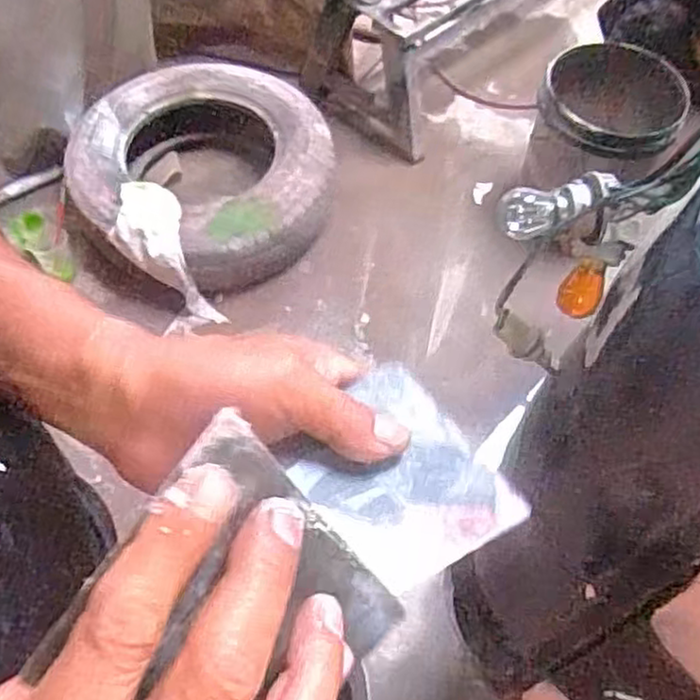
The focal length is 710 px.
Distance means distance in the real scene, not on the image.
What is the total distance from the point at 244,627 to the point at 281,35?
82.50 inches

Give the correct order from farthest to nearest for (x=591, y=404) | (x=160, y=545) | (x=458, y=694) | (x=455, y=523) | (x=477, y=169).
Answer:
(x=477, y=169) → (x=458, y=694) → (x=591, y=404) → (x=455, y=523) → (x=160, y=545)

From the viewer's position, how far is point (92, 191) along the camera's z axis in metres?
1.575

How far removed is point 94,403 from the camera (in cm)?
29.9

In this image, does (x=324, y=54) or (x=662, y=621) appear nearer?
(x=662, y=621)

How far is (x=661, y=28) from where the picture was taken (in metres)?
1.809

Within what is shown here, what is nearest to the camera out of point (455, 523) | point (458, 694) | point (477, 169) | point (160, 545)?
point (160, 545)

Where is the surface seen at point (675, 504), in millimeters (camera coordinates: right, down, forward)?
(150, 71, 328)

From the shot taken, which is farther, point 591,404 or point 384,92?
point 384,92

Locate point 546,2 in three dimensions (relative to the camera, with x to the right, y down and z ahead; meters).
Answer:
(0.670, -1.184, 2.419)

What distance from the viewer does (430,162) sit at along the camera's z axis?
2026mm

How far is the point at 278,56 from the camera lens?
6.809 ft

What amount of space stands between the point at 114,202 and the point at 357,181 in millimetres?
759

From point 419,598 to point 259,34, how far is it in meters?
1.638

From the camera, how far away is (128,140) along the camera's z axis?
5.746ft

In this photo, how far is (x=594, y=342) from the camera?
358 millimetres

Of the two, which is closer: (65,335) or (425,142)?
(65,335)

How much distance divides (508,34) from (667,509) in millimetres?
2440

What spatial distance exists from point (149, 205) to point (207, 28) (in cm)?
82.6

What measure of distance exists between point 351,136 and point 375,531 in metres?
1.881

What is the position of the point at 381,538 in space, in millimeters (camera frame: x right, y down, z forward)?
(13, 76, 288)

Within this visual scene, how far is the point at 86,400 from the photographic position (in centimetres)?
30.1

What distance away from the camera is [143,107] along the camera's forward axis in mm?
1740
